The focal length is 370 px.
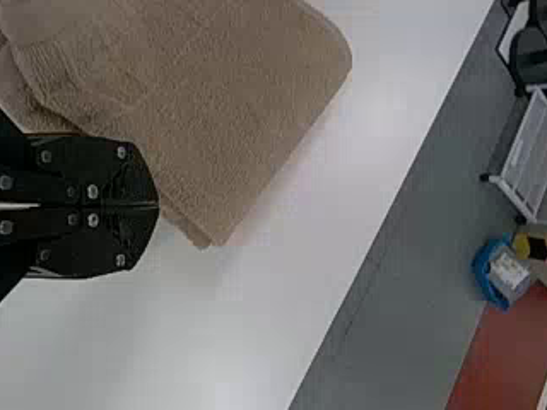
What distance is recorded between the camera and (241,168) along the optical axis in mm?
269

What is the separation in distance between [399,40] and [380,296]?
1269 mm

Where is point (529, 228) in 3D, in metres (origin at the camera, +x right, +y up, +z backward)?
(1.313, -0.119, -1.860)

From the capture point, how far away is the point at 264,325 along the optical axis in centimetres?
31.6

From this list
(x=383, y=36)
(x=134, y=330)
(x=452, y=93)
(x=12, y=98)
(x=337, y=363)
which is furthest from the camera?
(x=452, y=93)

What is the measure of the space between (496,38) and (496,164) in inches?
23.97

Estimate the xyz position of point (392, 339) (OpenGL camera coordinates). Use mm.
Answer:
(494, -558, -1526)

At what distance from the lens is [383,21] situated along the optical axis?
357 mm

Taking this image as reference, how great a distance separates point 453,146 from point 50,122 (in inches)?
67.43

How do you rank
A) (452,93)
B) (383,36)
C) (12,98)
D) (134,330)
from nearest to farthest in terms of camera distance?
1. (12,98)
2. (134,330)
3. (383,36)
4. (452,93)

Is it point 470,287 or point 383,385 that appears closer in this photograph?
point 383,385

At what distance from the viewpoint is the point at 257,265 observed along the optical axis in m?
0.310

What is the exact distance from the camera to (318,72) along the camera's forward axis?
0.293m

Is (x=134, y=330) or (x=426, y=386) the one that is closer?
(x=134, y=330)

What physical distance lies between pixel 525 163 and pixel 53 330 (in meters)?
2.073

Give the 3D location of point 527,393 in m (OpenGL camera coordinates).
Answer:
(1.459, -1.086, -2.081)

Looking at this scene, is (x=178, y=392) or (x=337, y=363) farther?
(x=337, y=363)

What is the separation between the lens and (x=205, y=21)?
25.8cm

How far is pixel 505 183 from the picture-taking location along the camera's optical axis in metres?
1.691

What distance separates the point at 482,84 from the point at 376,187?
1.712 meters

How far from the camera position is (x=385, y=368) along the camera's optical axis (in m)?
1.518

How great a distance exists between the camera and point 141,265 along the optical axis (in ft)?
0.882

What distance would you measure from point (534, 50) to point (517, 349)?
159.6 cm
